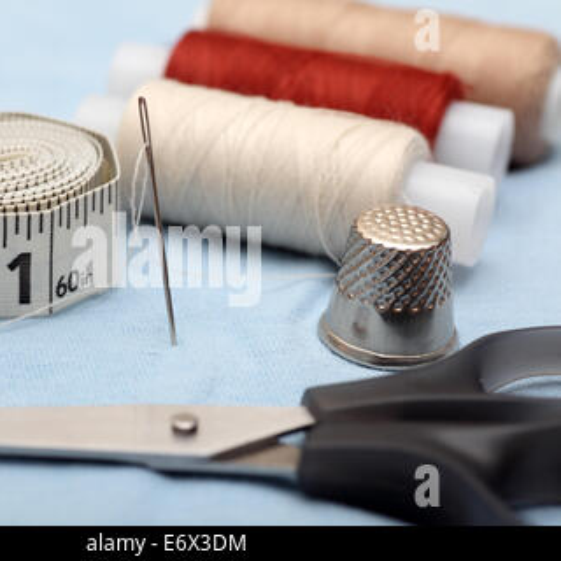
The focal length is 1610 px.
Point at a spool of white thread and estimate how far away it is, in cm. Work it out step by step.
Position in the image: (416, 183)
Endpoints: (79, 113), (493, 211)
Size in pixels = sqrt((493 - 79)**2 + (211 - 113)**2) = 425 px
Real size ~ 6.3 cm
Depth = focal length * real size / size in pixels = 1610 * 6.3 / 425 = 23.9 cm
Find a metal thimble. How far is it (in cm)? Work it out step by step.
Position in the image: (393, 291)
Endpoints: (379, 367), (409, 207)
Size in pixels = sqrt((409 - 379)**2 + (367 - 207)**2) = 163 px
Real size ~ 2.2 cm
Depth = focal length * real size / size in pixels = 1610 * 2.2 / 163 = 21.7 cm
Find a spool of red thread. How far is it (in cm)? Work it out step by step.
Position in the image: (316, 78)
Endpoints: (172, 53), (460, 99)
Size in pixels = sqrt((460 - 172)**2 + (99 - 53)**2) = 292 px
Real size ~ 4.7 cm
Depth = focal length * real size / size in pixels = 1610 * 4.7 / 292 = 25.9 cm
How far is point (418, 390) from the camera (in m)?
0.196
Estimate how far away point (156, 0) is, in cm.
33.6
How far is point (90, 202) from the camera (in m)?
0.227
